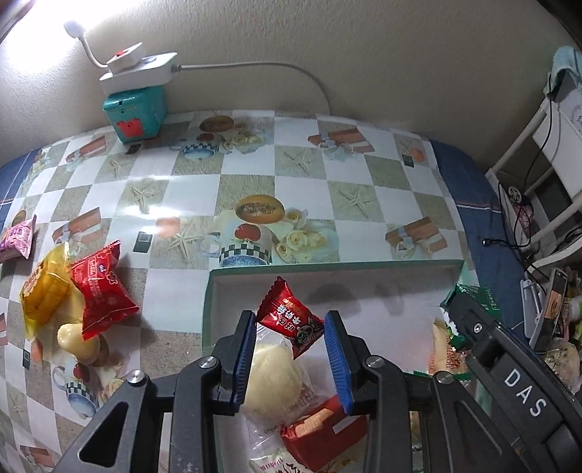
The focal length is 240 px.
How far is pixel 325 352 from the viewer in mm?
195

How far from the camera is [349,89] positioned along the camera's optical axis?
0.330 metres

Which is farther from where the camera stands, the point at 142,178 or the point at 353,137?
the point at 353,137

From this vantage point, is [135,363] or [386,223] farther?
[386,223]

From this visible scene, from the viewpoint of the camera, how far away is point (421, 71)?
284 millimetres

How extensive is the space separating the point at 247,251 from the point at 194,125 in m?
0.232

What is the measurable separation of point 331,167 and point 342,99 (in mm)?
146

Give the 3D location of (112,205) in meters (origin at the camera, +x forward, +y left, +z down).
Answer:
(0.237, 0.222, -0.044)

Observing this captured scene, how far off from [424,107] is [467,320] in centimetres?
40.7

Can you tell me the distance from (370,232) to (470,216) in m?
0.216

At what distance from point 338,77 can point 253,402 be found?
41.6 centimetres

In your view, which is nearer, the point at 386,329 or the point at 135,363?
the point at 135,363

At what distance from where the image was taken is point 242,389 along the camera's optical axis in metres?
0.068

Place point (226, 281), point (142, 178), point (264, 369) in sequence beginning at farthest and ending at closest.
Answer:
1. point (142, 178)
2. point (226, 281)
3. point (264, 369)

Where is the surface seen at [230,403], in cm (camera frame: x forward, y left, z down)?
(5.9, 1.9, 5.1)

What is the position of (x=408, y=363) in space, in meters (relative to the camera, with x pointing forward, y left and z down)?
(0.198, -0.121, 0.126)

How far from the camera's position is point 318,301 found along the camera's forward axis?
21.7 cm

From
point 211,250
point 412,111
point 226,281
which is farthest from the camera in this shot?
point 412,111

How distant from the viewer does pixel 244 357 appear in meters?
0.081

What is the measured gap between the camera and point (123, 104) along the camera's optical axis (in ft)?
0.735

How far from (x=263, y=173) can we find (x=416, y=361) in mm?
276

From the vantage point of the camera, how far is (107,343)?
0.165m

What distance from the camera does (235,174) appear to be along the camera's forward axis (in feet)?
0.917
